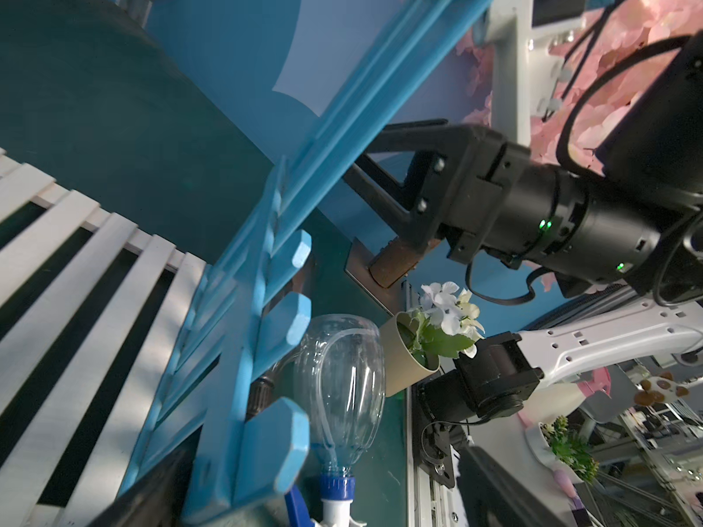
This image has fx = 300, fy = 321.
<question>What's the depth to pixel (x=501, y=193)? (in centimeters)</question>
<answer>15.6 cm</answer>
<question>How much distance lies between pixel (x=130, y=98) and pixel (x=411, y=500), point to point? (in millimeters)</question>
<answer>511 mm</answer>
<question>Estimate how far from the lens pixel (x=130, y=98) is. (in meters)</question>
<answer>0.322 m</answer>
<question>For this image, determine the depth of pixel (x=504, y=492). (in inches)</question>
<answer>2.8 in</answer>
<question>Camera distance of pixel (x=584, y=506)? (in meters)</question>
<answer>0.648 m</answer>
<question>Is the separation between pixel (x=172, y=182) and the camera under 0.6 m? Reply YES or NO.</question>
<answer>YES</answer>
